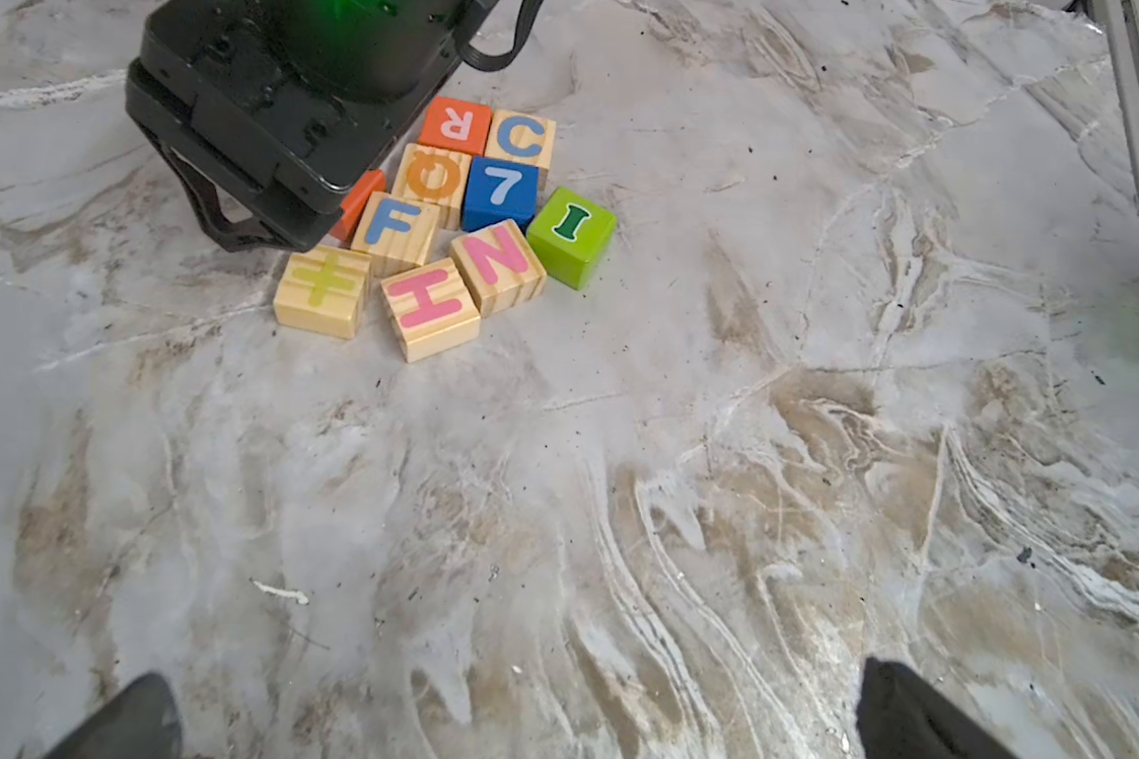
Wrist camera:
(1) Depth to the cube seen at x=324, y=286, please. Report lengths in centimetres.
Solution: approx. 25.7cm
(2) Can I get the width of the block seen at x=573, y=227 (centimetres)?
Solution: approx. 3.1cm
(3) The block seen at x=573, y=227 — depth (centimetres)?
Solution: approx. 28.1cm
